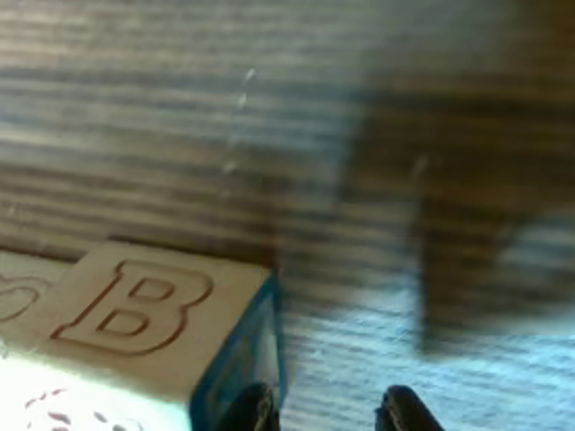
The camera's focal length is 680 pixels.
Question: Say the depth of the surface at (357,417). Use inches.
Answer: 4.6 inches

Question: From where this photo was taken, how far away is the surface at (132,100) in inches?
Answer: 3.9 inches

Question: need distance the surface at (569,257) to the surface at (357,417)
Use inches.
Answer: 1.9 inches

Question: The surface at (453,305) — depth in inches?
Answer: 3.9 inches

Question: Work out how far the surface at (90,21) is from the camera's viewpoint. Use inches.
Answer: 3.8 inches

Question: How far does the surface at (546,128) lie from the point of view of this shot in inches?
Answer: 3.2 inches

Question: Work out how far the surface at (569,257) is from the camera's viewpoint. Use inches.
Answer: 3.5 inches

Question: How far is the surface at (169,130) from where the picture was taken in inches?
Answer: 3.9 inches

